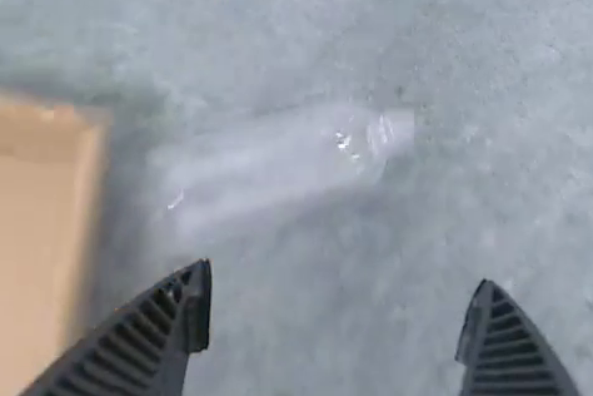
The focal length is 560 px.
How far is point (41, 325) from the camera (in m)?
0.224
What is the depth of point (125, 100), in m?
0.249
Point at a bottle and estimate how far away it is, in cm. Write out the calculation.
Location: (222, 184)
Opposite edges: (145, 211), (413, 131)
Apparent size = √((413 − 145)² + (211 − 131)²) = 280 px
Physical size ≈ 12.8 cm
Distance from the camera = focal length × physical size ÷ apparent size = 560 × 12.8 ÷ 280 = 25.6 cm
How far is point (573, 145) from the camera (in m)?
0.276
